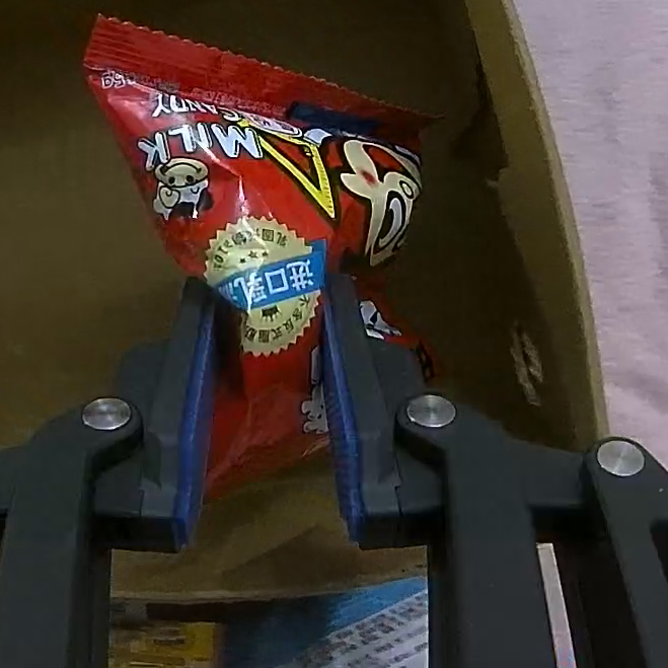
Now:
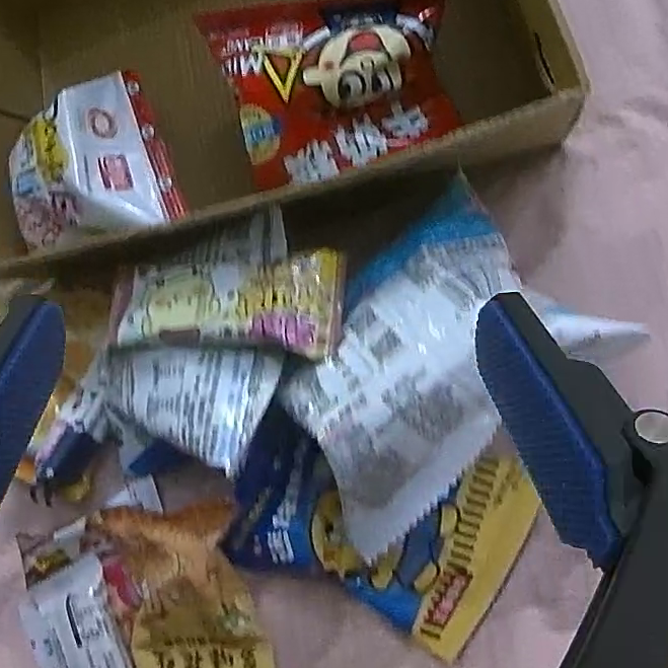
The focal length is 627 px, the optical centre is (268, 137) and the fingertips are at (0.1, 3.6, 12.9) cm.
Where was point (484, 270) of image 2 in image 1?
[408, 666]
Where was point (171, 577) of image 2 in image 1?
out of view
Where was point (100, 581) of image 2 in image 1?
out of view
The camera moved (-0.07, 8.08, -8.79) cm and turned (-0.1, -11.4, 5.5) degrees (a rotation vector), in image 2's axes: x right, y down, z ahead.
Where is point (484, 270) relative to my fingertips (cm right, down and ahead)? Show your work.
Same point in image 1: (408, 666)
Lens distortion: too large to triangulate
Estimated depth: about 18.7 cm
Right of the camera: about 6.8 cm
Down from the camera: about 4.2 cm
From the fingertips = (right, down, depth) - fingertips = (6.8, 4.2, 18.7) - (0.1, 3.6, 12.9) = (6.7, 0.6, 5.8) cm
Between the fingers? no
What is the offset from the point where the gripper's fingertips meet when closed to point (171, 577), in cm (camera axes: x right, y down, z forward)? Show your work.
Same point in image 1: out of view, so can't triangulate
Estimated depth: about 17.8 cm
Right of the camera: about -3.4 cm
Down from the camera: about 15.5 cm
From the fingertips = (right, down, depth) - fingertips = (-3.4, 15.5, 17.8) - (0.1, 3.6, 12.9) = (-3.5, 11.9, 4.9) cm
Between the fingers? no
